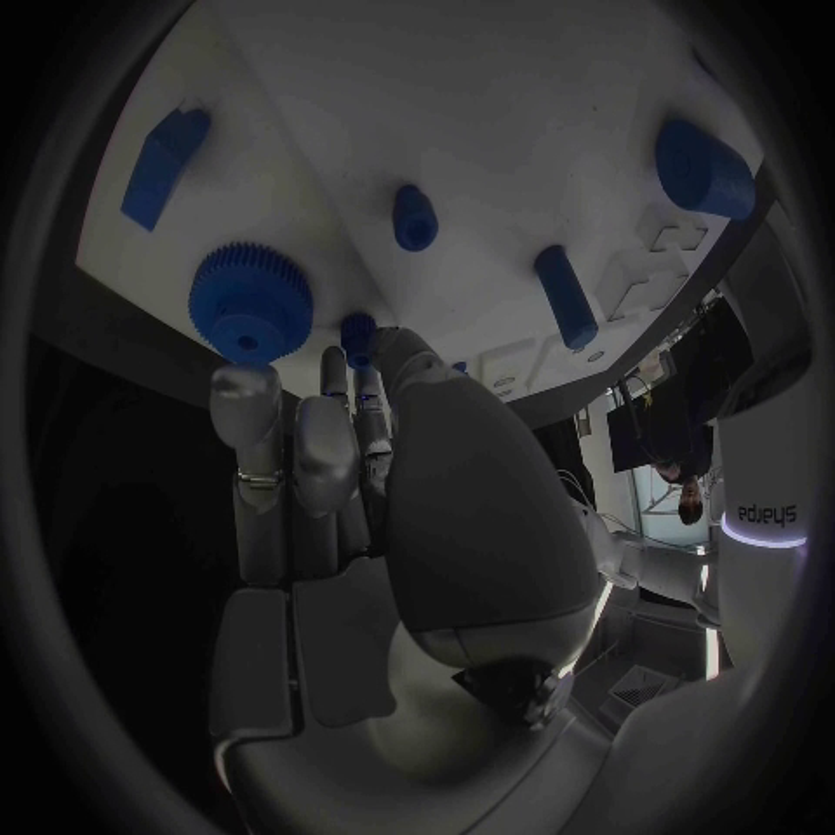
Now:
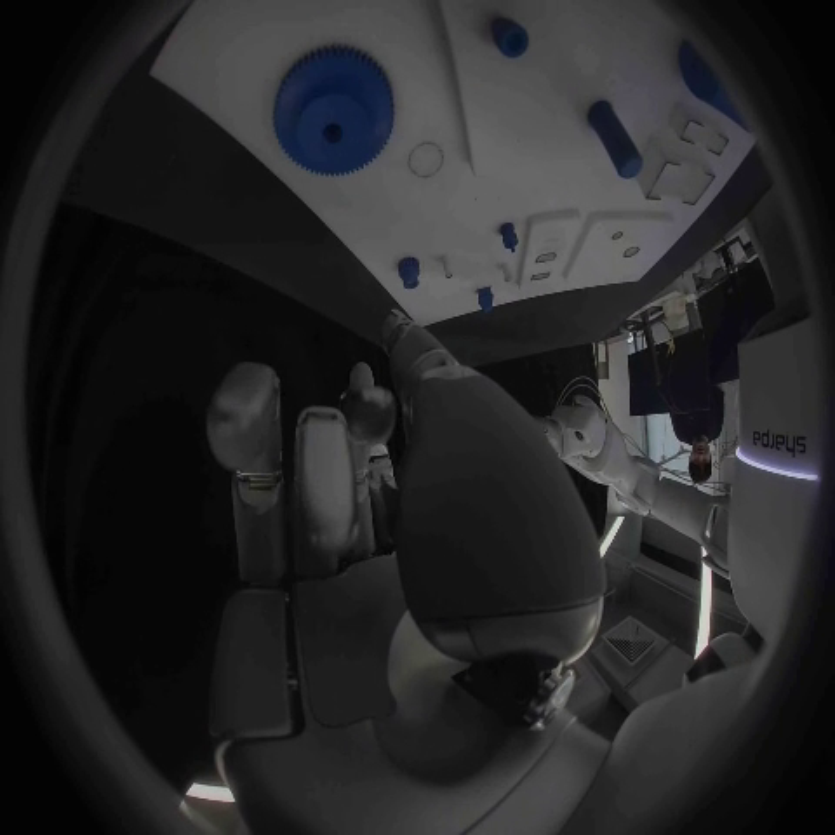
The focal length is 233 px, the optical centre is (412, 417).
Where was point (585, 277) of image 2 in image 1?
[549, 383]
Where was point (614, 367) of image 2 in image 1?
[595, 423]
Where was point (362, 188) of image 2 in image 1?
[301, 357]
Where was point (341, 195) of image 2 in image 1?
[282, 363]
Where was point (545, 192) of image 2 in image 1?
[495, 332]
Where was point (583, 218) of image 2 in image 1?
[540, 343]
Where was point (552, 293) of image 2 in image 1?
[517, 399]
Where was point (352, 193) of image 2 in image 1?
[292, 361]
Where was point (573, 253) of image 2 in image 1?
[533, 371]
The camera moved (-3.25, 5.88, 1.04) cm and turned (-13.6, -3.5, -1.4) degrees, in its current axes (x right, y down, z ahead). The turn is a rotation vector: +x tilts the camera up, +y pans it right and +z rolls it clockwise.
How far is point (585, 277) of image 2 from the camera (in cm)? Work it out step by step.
Match in image 1: (549, 383)
Lens distortion: too large to triangulate
Depth by eye ≈ 25.5 cm
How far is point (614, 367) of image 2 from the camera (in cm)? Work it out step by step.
Match in image 1: (595, 423)
Lens distortion: too large to triangulate
Depth by eye ≈ 239.6 cm
